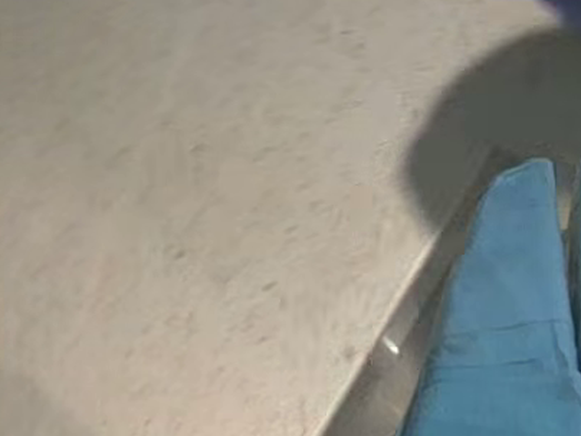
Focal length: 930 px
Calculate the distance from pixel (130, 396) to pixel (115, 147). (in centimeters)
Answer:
10.1 cm
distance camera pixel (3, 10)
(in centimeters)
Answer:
43.0 cm
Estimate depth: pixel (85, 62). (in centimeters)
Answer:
41.0 cm
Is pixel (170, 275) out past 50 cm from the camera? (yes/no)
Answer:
no
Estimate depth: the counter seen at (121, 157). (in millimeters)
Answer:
397 mm
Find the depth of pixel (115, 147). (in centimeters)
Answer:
39.9 cm
